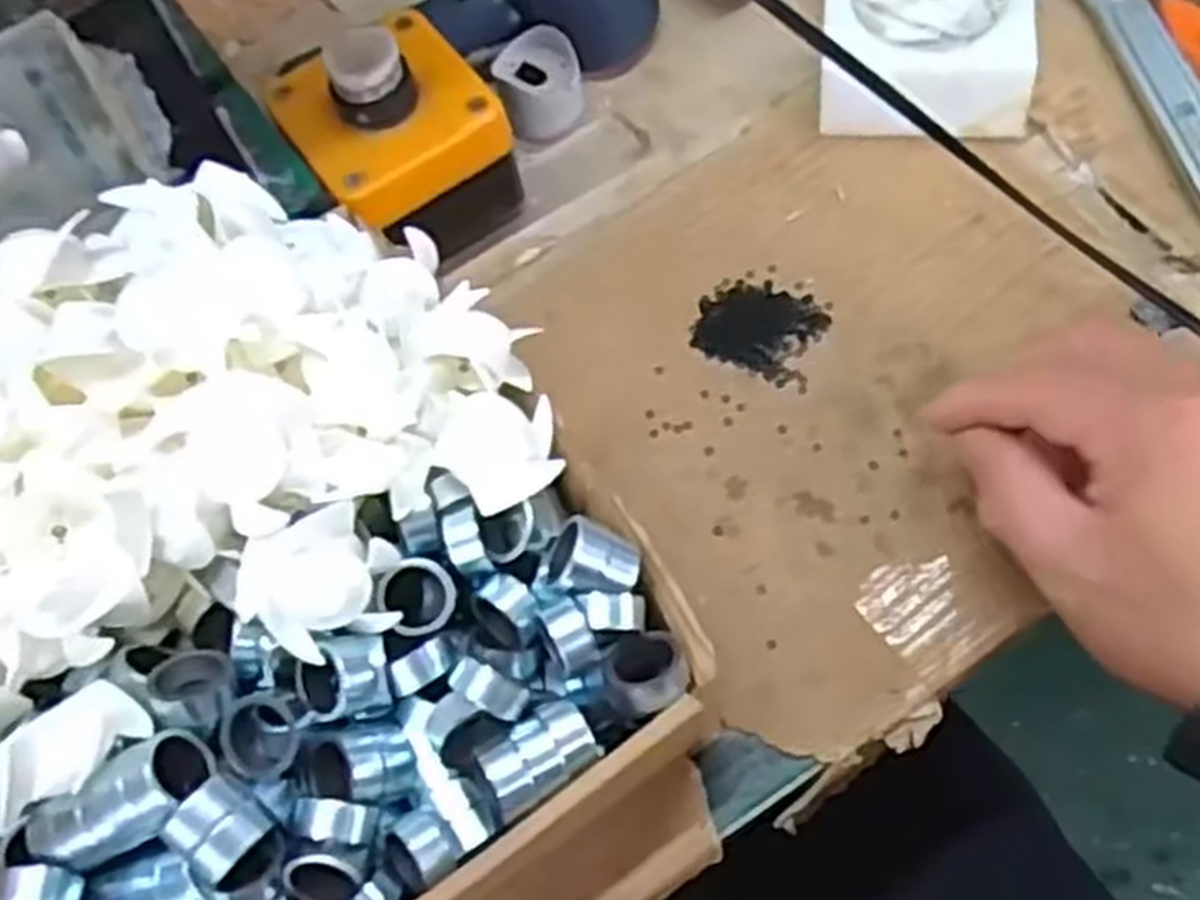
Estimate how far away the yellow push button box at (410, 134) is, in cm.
43.1
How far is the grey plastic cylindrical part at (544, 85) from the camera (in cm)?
46.8
